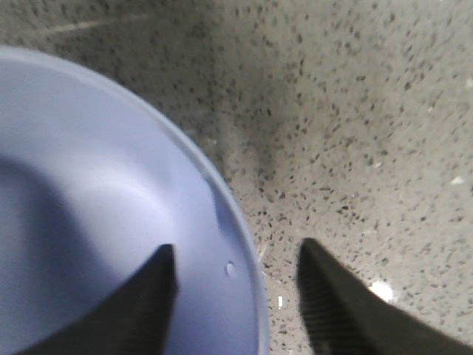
(1) Relative to where the hand is now, is the light-blue bowl at (97, 222) left or right? Return JSON.
Solution: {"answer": "left"}
(2) Given the gripper's current pointing direction, how far ahead of the fingertips is the light-blue bowl at (97, 222) (m)? Round it. Return JSON.
Solution: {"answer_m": 0.05}
